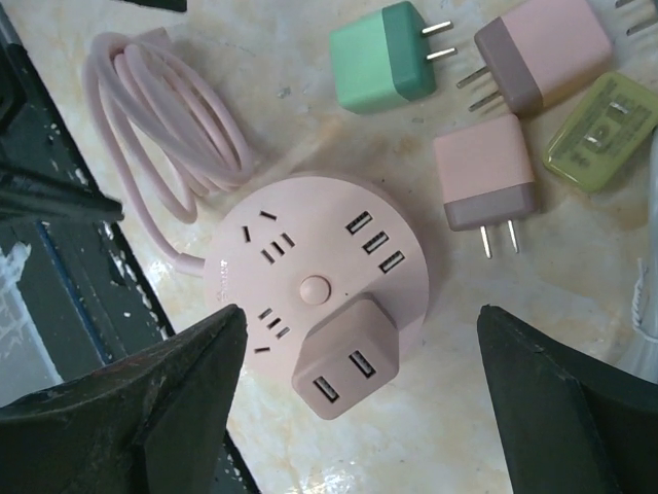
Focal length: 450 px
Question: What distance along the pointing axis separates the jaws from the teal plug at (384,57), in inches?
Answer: 4.9 inches.

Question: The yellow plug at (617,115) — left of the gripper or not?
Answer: No.

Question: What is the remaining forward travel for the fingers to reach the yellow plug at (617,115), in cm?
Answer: 5.9 centimetres.

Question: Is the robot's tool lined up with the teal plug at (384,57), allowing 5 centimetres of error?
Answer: Yes.

